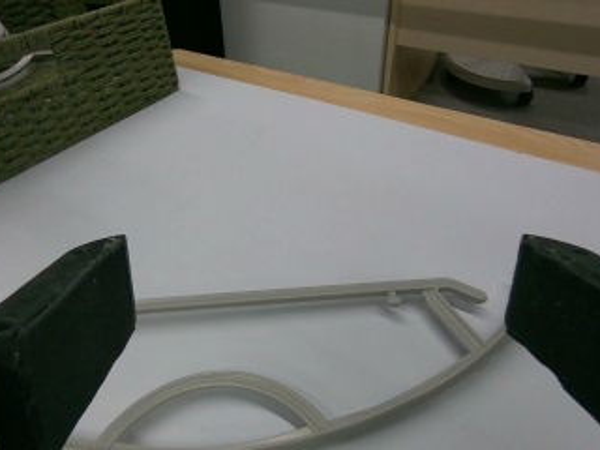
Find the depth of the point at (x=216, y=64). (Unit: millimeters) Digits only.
650
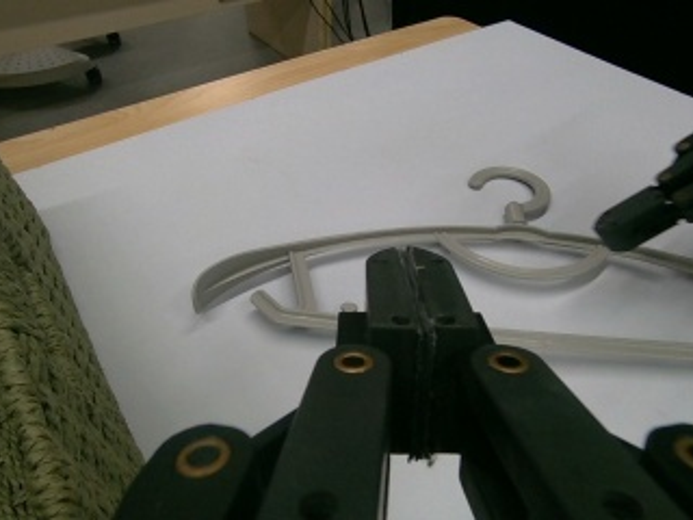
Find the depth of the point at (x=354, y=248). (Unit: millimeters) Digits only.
333
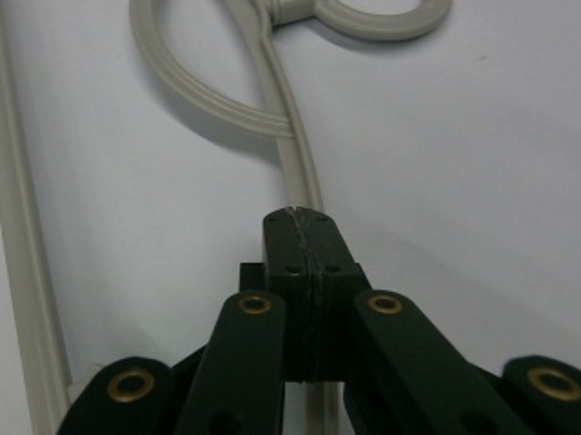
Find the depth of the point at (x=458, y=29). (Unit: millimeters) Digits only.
165
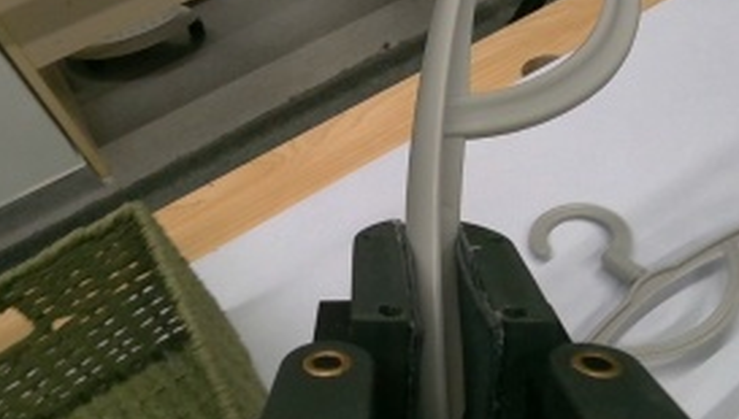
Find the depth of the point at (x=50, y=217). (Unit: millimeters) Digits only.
1438
